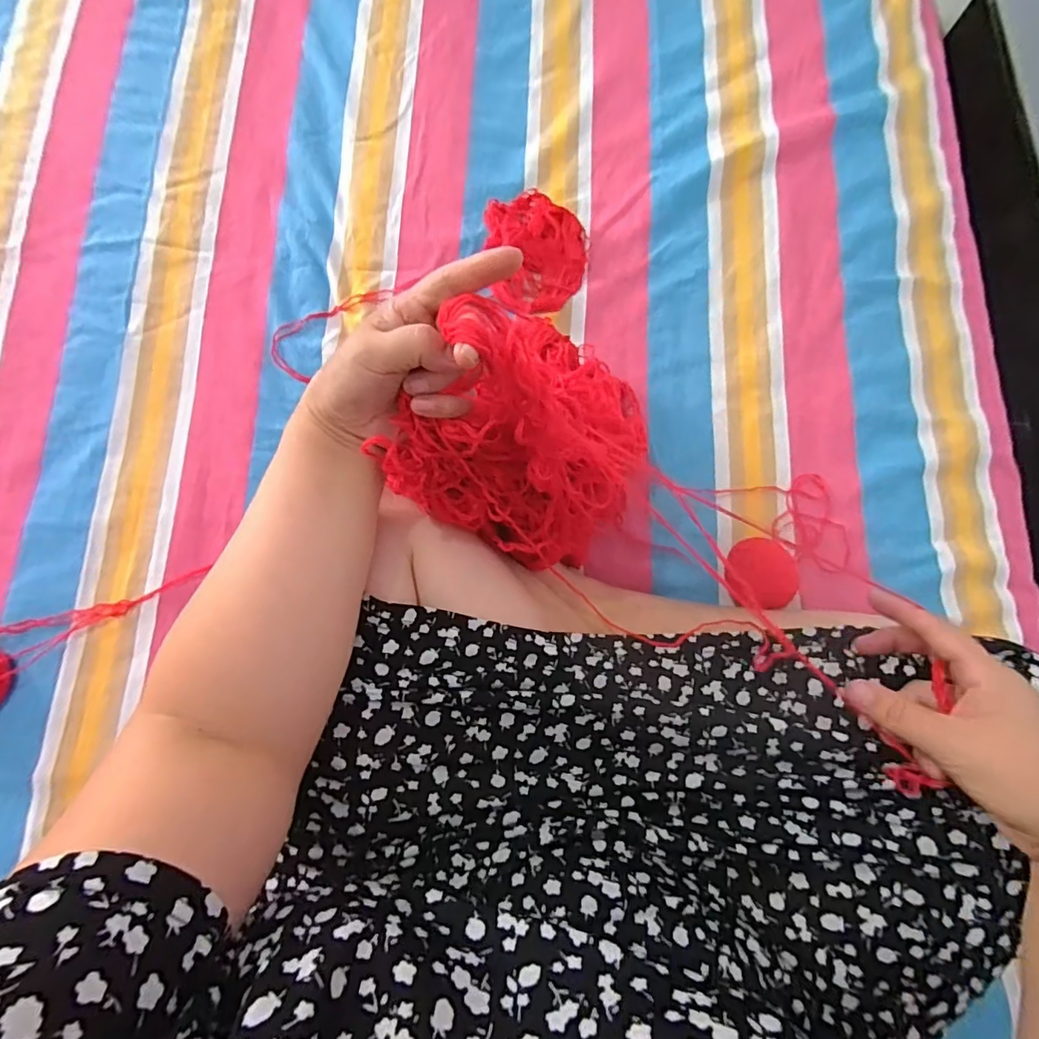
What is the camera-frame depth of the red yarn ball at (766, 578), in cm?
47.8
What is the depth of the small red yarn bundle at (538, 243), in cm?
54.4
